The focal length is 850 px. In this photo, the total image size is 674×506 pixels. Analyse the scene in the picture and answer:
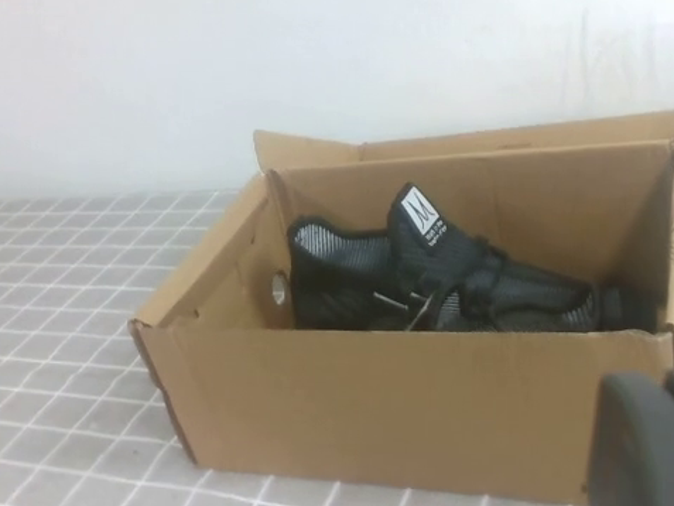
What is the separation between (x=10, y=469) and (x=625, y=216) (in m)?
0.484

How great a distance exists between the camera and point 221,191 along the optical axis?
1.003m

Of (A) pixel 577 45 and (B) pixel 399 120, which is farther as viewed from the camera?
(B) pixel 399 120

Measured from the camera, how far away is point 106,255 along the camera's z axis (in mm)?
927

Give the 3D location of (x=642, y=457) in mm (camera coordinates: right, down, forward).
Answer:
(31, 21, 88)

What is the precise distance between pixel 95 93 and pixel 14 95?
11.9 centimetres

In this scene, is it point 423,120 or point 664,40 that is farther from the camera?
point 423,120

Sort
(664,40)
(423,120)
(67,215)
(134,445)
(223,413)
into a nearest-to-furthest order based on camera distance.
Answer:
1. (223,413)
2. (134,445)
3. (664,40)
4. (423,120)
5. (67,215)

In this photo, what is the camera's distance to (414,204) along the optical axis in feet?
1.978

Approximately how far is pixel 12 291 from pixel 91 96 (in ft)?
0.809

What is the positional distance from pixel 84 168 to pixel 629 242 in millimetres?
699

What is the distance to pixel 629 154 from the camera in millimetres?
577

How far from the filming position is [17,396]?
0.722 m

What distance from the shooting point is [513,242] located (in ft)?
2.108

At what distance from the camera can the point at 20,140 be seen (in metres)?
1.075

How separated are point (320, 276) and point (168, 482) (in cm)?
17.9

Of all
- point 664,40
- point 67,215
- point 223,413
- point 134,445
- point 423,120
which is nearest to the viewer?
point 223,413

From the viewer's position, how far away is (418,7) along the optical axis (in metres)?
0.780

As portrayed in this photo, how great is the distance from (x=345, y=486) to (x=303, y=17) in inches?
18.85

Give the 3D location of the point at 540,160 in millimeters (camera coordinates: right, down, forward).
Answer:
(142, -65, 601)

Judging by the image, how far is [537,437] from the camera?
1.541 feet

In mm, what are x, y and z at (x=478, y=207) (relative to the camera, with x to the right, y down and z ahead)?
(105, -34, 637)

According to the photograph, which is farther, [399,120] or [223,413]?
[399,120]
